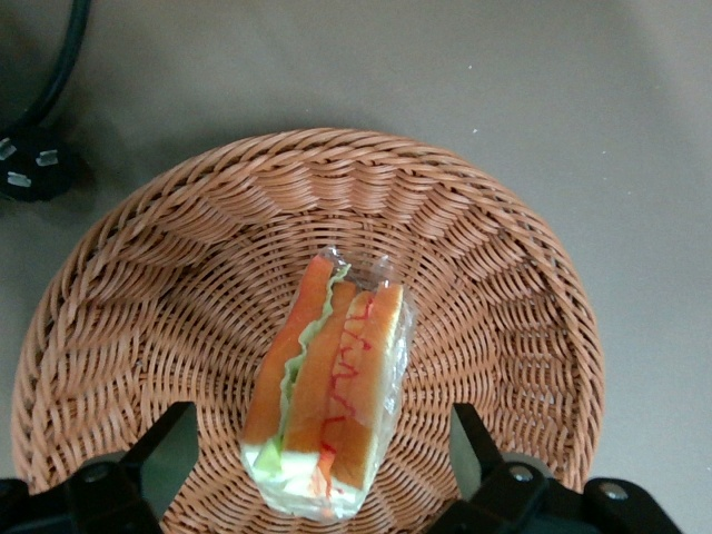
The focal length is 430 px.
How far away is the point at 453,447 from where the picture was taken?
14.3 cm

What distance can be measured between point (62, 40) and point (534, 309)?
0.28 metres

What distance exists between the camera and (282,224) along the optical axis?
0.780 feet

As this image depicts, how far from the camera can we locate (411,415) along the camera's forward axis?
26.1 centimetres

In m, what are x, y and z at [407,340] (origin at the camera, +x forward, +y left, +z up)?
(0.209, -0.024, -0.033)

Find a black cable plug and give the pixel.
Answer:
(31,168)

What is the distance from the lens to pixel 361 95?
24.4 cm

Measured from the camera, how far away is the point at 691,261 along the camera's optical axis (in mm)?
298

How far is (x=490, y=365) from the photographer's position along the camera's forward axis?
0.27 metres

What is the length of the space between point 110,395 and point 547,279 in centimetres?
23.5

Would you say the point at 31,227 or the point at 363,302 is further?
the point at 31,227

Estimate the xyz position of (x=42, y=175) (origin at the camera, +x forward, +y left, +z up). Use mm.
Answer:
(204, 150, 46)

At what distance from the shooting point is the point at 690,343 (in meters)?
0.31

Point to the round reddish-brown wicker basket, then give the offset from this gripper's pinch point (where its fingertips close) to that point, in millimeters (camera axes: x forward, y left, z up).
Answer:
(506, 295), offset (84, -97, 39)

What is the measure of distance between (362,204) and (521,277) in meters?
0.10

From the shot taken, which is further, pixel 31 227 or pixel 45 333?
pixel 31 227

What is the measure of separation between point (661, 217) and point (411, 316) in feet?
0.63

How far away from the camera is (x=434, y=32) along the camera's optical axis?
9.63 inches

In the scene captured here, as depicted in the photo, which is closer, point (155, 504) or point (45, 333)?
point (155, 504)

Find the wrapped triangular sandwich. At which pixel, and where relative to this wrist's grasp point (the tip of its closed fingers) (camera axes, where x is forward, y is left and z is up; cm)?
(332, 379), offset (-0.5, -0.2, 1.3)
